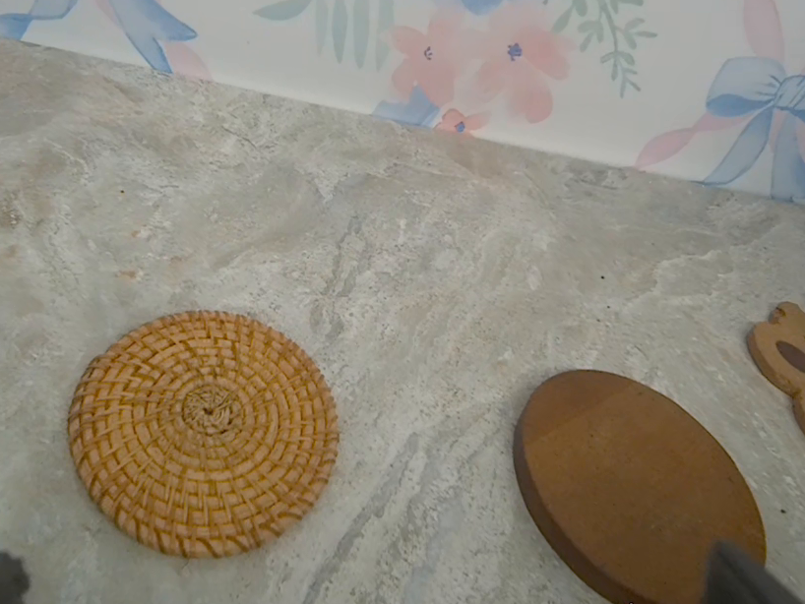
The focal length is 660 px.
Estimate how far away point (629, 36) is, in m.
0.515
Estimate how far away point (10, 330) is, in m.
0.288
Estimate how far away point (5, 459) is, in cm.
24.5
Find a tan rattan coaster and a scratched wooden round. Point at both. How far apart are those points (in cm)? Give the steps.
Tan rattan coaster: pixel (204, 419), depth ~ 27.1 cm
Scratched wooden round: pixel (631, 484), depth ~ 28.7 cm
Offset in the image plane ~ 18.4 cm
Depth offset = 28.7 - 27.1 = 1.6 cm
Distance = sqrt(offset in the image plane**2 + depth offset**2) = sqrt(18.4**2 + 1.6**2) = 18.5 cm
